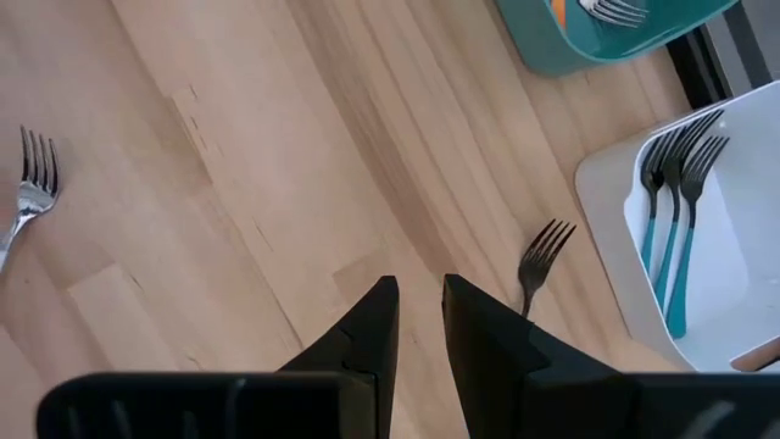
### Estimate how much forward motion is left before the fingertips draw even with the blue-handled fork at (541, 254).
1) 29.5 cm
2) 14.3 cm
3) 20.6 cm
3)

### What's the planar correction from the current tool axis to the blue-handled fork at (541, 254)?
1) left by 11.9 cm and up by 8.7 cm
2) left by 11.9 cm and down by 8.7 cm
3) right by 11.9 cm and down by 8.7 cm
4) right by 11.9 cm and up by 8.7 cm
3)

